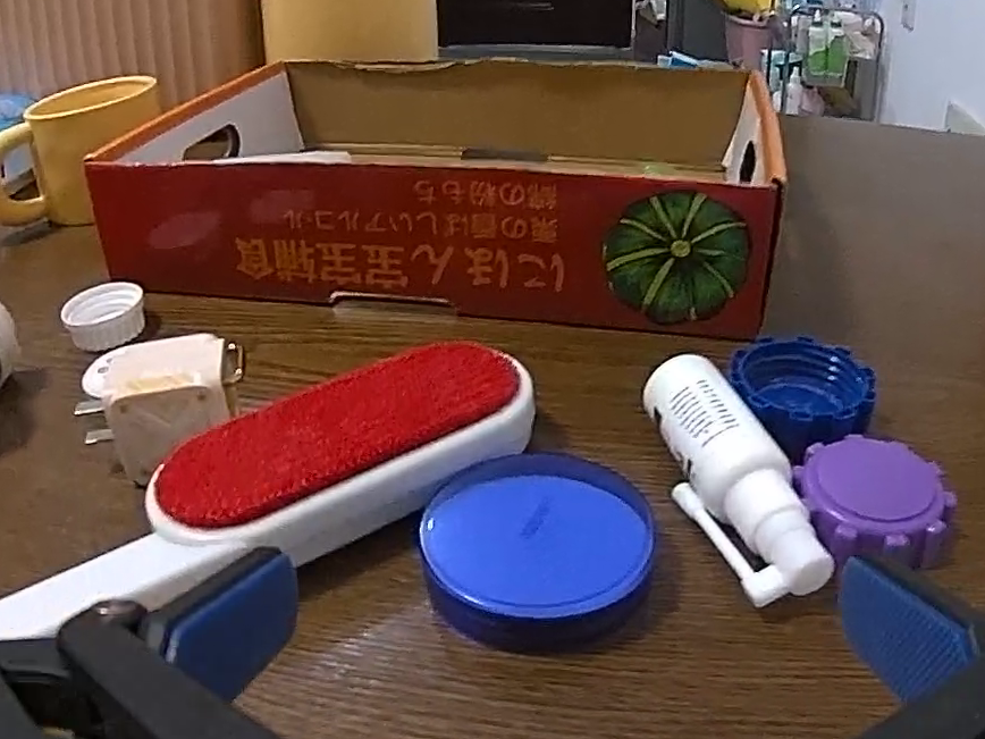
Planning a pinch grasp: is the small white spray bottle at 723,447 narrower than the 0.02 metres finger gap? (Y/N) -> N
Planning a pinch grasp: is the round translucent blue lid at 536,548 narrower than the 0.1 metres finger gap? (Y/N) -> Y
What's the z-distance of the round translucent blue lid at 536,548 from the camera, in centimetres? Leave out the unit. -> 22.4
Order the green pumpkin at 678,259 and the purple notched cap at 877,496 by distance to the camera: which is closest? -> purple notched cap
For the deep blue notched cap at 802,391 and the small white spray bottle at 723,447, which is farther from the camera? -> deep blue notched cap
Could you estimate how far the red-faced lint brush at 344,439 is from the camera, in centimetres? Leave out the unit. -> 24.2
